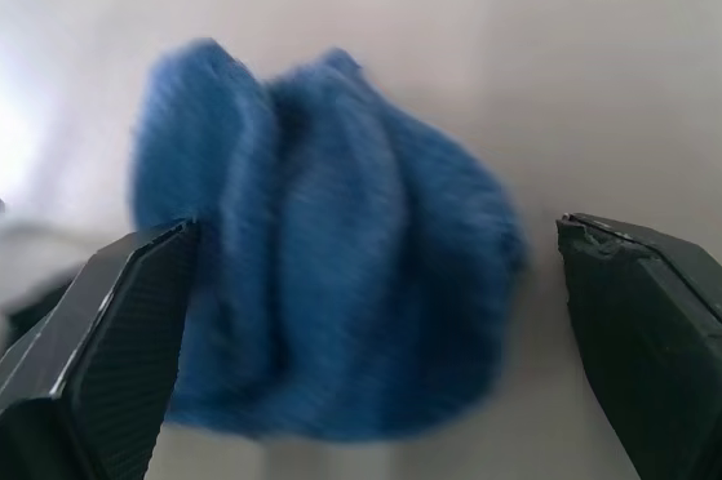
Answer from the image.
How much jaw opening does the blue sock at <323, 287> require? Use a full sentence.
To fit around the blue sock at <323, 287>, the fingers should spread 0.058 m.
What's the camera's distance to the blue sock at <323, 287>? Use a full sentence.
The distance from the camera to the blue sock at <323, 287> is 0.085 m.
